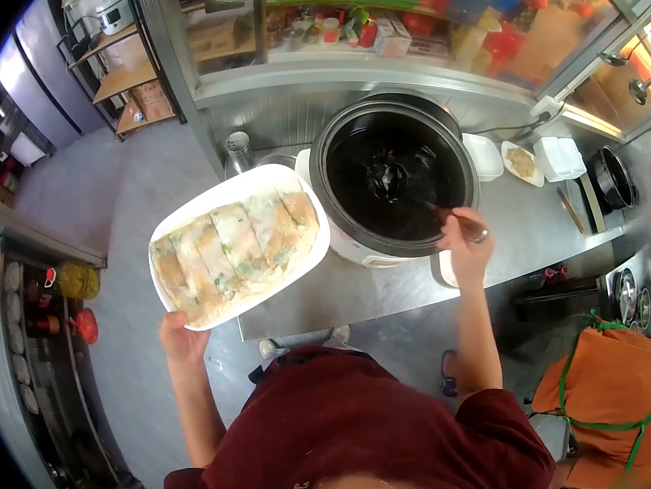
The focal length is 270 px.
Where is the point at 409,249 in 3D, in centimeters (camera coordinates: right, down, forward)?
(13.2, 0.8, 41.3)

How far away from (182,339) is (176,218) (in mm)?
153

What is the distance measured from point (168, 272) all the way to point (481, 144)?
0.882 m

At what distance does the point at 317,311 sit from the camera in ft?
2.072

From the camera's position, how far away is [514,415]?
202 mm

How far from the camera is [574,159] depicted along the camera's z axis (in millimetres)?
732

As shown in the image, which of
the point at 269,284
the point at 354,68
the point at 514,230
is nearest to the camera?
the point at 269,284

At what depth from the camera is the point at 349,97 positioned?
597mm

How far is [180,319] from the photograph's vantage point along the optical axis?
272 millimetres

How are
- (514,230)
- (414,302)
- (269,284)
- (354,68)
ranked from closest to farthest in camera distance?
1. (269,284)
2. (354,68)
3. (414,302)
4. (514,230)

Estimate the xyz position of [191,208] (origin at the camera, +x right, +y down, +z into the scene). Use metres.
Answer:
(-0.178, -0.046, 0.321)

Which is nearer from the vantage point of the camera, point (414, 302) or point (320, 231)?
point (320, 231)

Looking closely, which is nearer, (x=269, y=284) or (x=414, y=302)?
(x=269, y=284)

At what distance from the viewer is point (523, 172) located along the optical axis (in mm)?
785

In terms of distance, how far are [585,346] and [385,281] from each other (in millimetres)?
620

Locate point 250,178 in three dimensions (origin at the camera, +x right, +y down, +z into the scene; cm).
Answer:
(-10.1, -8.6, 33.7)

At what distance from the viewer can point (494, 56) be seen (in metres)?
1.255

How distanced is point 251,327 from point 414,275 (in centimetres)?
43.6

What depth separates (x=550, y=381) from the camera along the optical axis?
502 millimetres

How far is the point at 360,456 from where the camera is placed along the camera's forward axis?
0.175m

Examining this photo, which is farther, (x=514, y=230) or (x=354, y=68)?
(x=514, y=230)

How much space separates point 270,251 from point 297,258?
3.4 centimetres

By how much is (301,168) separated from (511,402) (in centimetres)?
49.1
